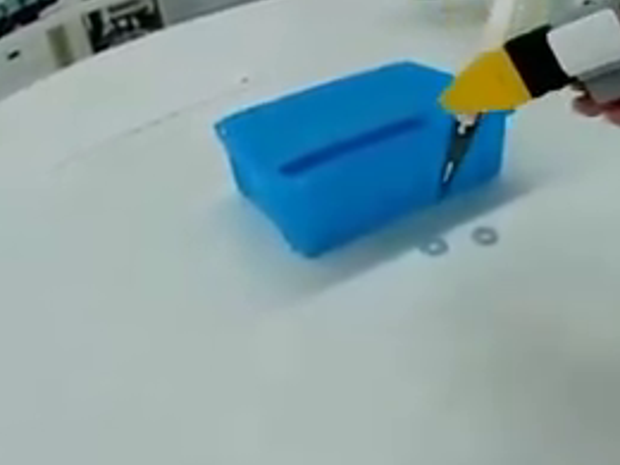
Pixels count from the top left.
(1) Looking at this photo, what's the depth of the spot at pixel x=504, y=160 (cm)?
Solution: 34.2 centimetres
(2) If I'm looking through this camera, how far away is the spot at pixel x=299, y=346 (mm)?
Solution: 236 millimetres
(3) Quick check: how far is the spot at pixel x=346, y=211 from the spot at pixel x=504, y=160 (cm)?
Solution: 14.1 centimetres
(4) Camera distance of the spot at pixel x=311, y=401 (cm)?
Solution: 20.9 centimetres
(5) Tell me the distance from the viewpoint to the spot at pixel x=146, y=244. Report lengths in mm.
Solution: 332 millimetres
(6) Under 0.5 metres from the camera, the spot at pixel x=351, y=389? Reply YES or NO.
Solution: YES
